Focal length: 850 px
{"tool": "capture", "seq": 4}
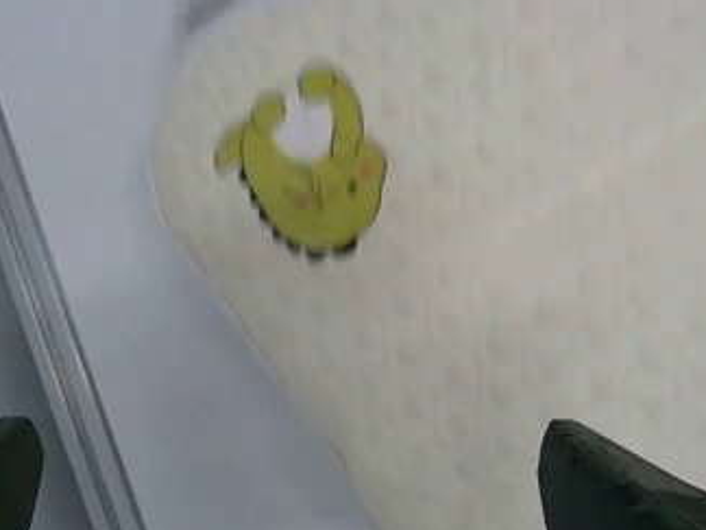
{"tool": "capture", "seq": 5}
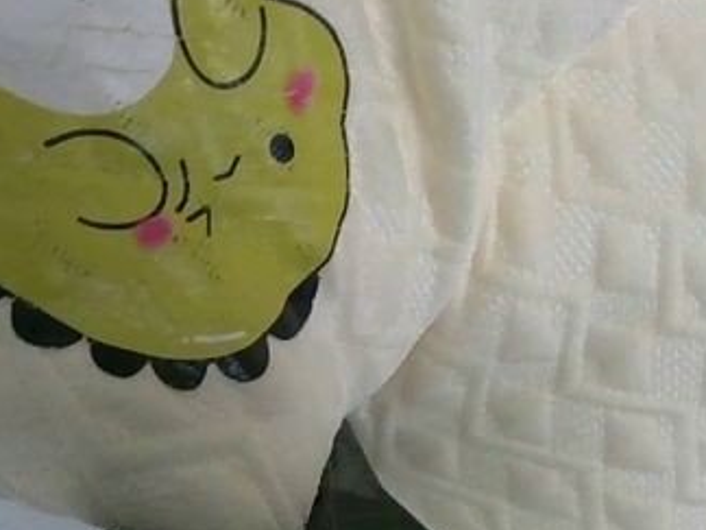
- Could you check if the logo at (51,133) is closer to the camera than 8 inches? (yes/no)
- yes
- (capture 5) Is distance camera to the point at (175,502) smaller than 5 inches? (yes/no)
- yes
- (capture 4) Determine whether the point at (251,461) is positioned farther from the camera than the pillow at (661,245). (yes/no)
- yes
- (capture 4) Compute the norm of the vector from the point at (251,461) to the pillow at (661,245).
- around 8.4 inches
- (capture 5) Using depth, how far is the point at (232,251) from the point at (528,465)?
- around 3.7 inches
